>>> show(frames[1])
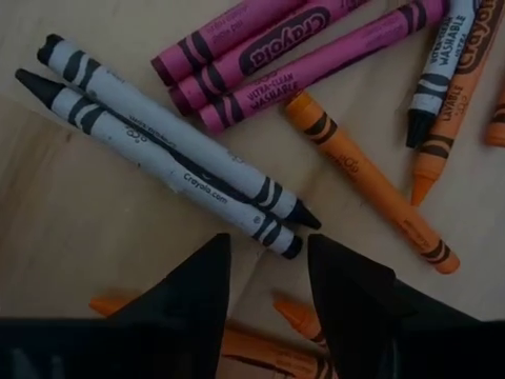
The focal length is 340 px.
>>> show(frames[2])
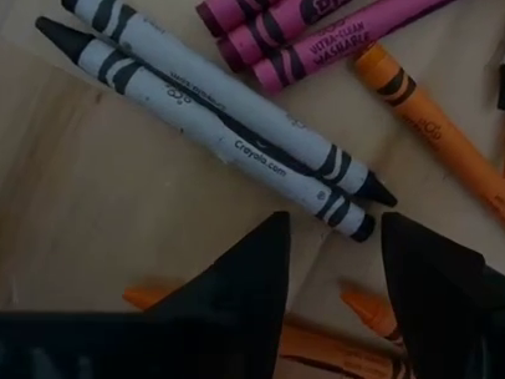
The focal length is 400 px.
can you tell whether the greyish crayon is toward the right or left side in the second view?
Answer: Left.
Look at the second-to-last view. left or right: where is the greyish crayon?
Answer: Left.
